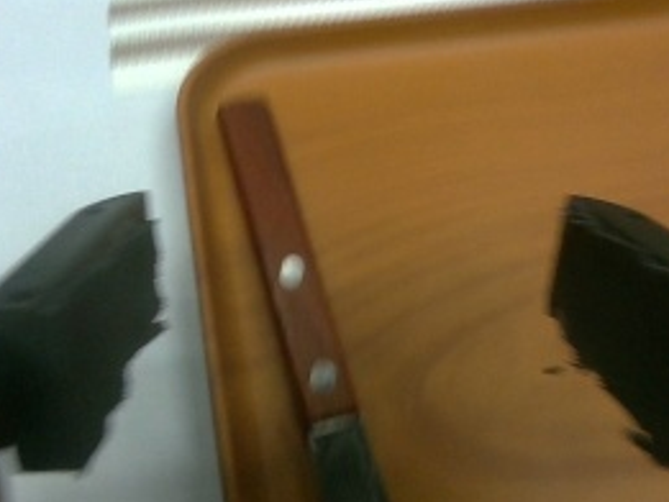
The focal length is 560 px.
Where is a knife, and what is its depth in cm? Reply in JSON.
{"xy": [349, 477], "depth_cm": 11.4}
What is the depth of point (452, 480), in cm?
12.5
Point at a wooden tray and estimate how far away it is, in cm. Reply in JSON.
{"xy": [652, 98], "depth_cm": 19.0}
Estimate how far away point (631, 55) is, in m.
0.20
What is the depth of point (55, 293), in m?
0.07
